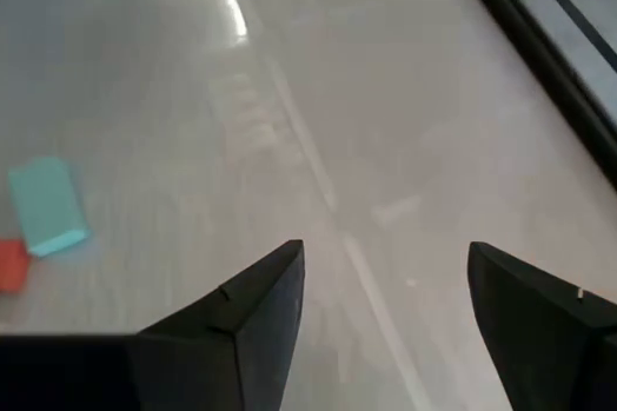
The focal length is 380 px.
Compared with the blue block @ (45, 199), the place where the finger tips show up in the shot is lower.
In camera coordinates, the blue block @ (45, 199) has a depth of 24.2 centimetres.
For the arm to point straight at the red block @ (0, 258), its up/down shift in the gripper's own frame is 5.8 centimetres down.
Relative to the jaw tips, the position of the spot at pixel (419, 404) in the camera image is lower.
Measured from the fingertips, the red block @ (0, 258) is 24.7 centimetres away.
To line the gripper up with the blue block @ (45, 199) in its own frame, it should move 20.4 centimetres to the left and 3.0 centimetres down.
